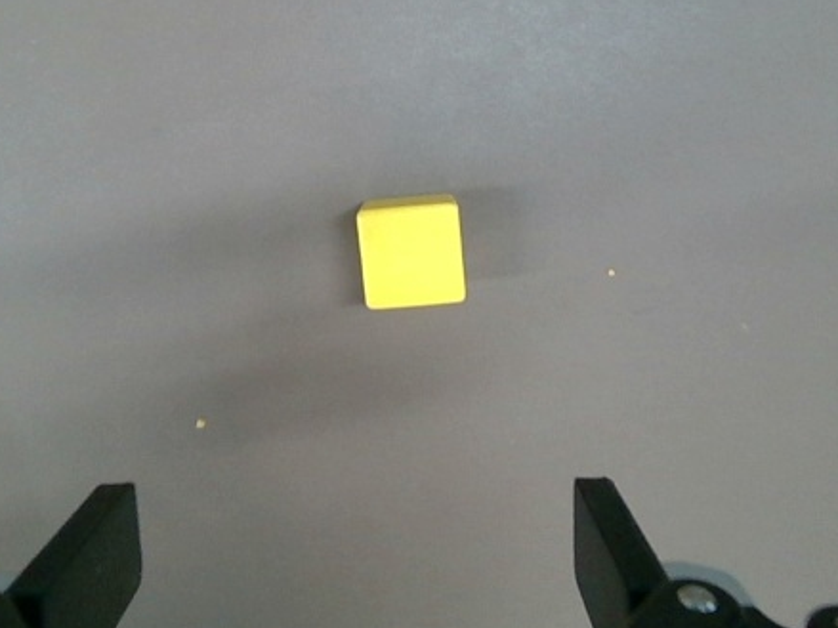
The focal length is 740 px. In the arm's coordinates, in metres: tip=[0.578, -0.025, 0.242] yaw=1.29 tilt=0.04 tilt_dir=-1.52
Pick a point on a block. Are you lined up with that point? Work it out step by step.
Block: at (413, 252)
Spot straight below the gripper: (393, 295)
Gap right in the image ≈ 0.010 m
Gap up in the image ≈ 0.020 m
Image right, in the arm's axes = (cos(yaw), sin(yaw)) = (cos(1.29), sin(1.29)) = (0.277, 0.961)
Image up, in the arm's axes = (-sin(yaw), cos(yaw)) = (-0.961, 0.277)
Move = gap right · image right + gap up · image up = 0.010 · (0.277, 0.961) + 0.020 · (-0.961, 0.277) = (-0.016, 0.015) m
Goal = tip + move = (0.578, -0.025) + (-0.016, 0.015) = (0.562, -0.010) m
Distance to move = √((-0.016)² + 0.015²) = 0.022 m
Lined up (within 0.02 m)? 0.022 ≥ 0.02, so no
